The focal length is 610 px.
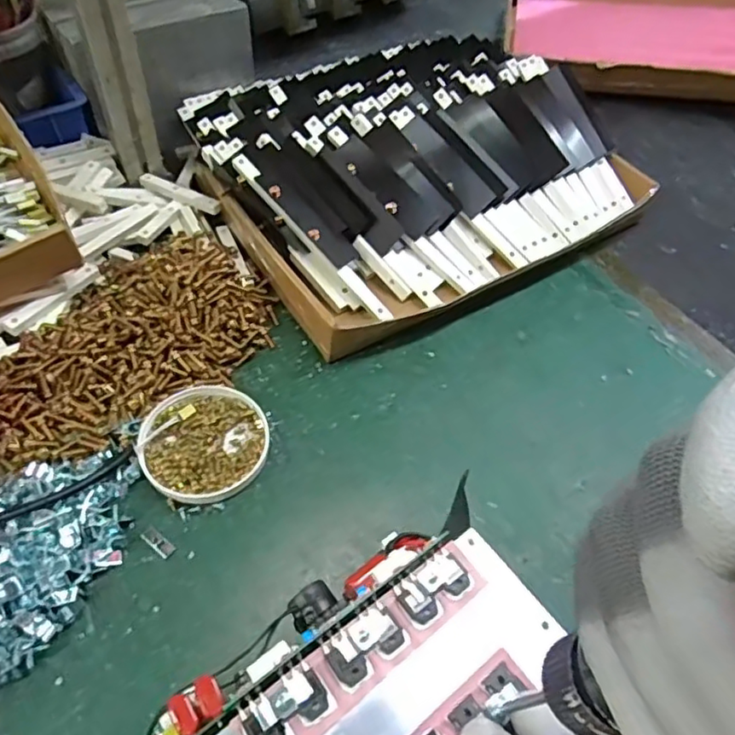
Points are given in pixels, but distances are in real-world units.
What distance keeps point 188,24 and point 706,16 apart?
30.44 inches

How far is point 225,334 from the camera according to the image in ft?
1.764

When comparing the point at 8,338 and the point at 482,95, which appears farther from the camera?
the point at 482,95

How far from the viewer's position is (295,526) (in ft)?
1.494

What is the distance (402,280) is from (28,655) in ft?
1.366

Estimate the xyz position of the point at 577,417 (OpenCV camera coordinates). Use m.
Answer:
(0.184, 0.044, 0.531)

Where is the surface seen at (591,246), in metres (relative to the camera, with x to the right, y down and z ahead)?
(0.241, -0.130, 0.655)

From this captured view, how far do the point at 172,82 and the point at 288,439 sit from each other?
0.423m

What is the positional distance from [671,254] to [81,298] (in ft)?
1.977

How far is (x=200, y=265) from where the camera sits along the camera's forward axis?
1.823 feet

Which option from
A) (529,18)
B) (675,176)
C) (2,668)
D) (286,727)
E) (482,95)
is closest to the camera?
(286,727)

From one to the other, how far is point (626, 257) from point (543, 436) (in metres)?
0.257

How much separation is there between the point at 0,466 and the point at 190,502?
0.147 metres

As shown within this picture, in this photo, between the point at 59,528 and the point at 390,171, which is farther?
the point at 390,171

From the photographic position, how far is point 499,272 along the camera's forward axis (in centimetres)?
60.7

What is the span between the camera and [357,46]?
89.9cm

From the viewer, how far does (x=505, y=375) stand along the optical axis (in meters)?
0.551

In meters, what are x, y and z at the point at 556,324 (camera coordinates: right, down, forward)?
(0.183, -0.042, 0.589)

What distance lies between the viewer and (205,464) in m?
0.471

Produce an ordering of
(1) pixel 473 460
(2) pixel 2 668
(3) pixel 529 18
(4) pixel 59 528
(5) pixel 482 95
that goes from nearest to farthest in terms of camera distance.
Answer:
(2) pixel 2 668 → (4) pixel 59 528 → (1) pixel 473 460 → (5) pixel 482 95 → (3) pixel 529 18

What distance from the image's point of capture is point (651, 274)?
0.635 metres

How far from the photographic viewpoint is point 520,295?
0.609 metres

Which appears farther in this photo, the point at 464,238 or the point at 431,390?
the point at 464,238
